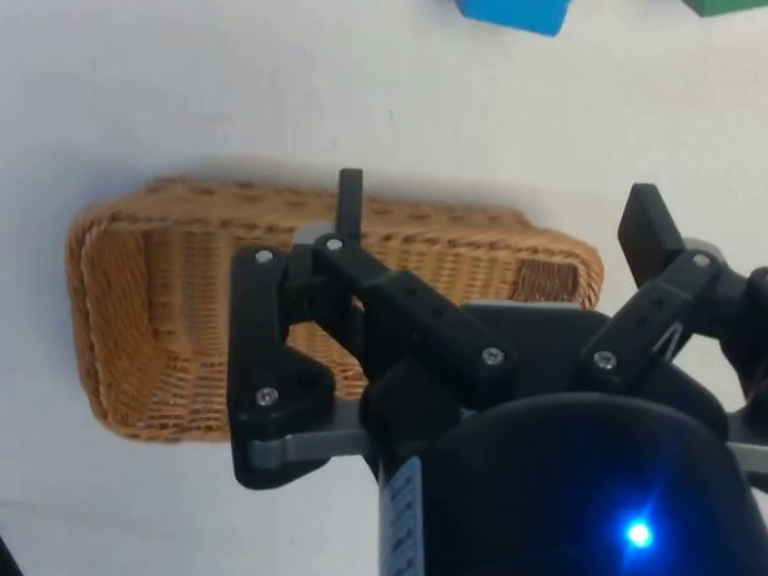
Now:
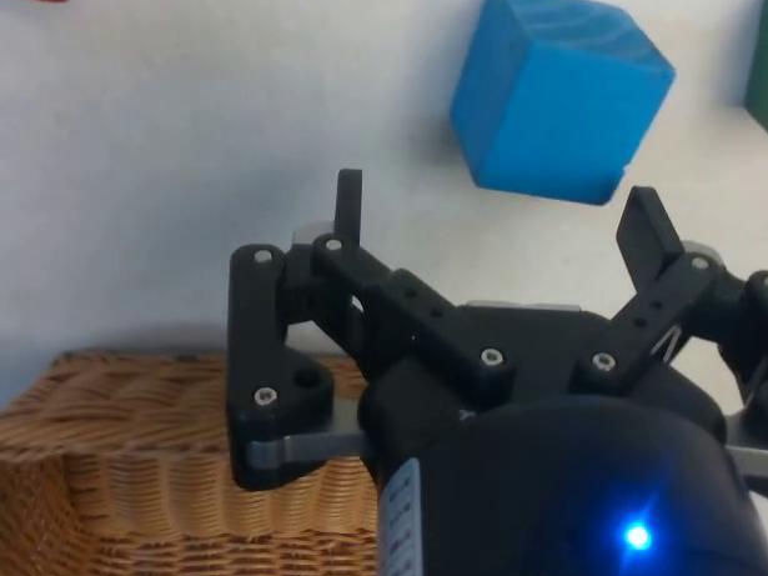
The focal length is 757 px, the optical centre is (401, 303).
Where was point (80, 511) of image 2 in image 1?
[154, 326]
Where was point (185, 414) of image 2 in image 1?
[249, 210]
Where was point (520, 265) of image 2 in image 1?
[499, 116]
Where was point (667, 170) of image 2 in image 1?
[609, 35]
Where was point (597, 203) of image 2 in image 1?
[551, 34]
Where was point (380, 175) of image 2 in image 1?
[394, 32]
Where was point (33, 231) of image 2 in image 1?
[138, 72]
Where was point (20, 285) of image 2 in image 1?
[125, 119]
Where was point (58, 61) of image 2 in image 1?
out of view
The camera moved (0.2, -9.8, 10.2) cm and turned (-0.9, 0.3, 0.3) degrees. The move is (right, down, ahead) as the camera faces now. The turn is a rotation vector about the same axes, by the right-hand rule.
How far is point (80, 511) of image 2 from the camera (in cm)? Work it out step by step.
Same point in image 1: (154, 326)
Lens distortion: small
With the camera's turn undone = (154, 326) rotated by (0.9, -0.3, -0.3) degrees = (150, 315)
Disparity in y = 315 - 511 = -196 px
Pixels from centre = 315 - 303 = 12 px
Depth = (focal length * move down - pixels from centre * move ahead) / disparity = (757 * (-9.8) - 12 * 10.2) / (-196) = (-7418.6 - 122.4) / (-196) = -7541 / (-196) = 38.5 cm
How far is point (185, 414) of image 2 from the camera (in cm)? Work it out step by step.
Same point in image 1: (249, 210)
Lens distortion: small
With the camera's turn undone = (249, 210) rotated by (0.9, -0.3, -0.3) degrees = (244, 199)
Disparity in y = 199 - 414 = -215 px
Pixels from centre = 199 - 303 = -104 px
Depth = (focal length * move down - pixels from centre * move ahead) / disparity = (757 * (-9.8) - (-104) * 10.2) / (-215) = (-7418.6 - (-1060.8)) / (-215) = -6357.8 / (-215) = 29.6 cm
